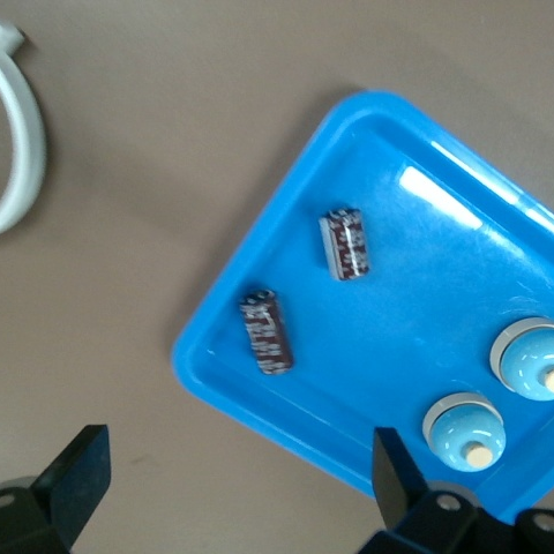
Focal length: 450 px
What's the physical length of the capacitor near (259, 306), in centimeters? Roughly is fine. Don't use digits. seven centimetres
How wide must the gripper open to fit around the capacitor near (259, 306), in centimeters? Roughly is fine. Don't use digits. three centimetres
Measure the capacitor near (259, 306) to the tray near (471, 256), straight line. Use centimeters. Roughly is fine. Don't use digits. seventeen centimetres
